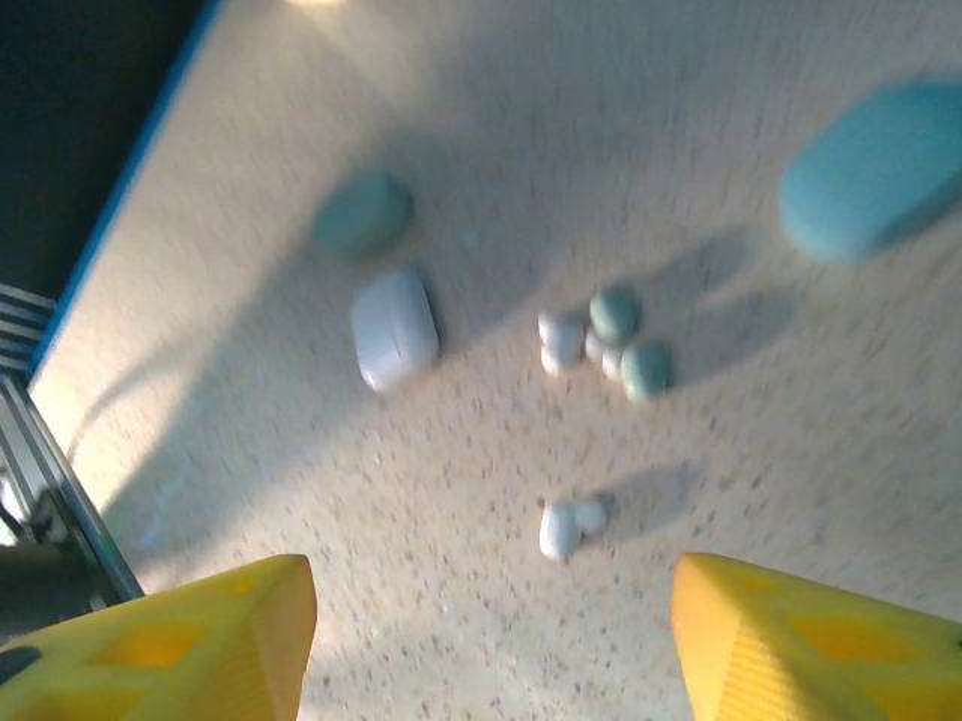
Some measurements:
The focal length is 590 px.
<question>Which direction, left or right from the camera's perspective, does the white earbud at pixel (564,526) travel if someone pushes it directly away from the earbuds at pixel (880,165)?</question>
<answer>left</answer>
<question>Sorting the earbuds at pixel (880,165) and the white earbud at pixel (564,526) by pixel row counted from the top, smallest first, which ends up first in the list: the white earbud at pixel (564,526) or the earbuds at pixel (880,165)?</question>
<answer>the earbuds</answer>
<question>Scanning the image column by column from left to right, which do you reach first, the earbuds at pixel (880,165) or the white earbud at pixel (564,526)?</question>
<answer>the white earbud</answer>
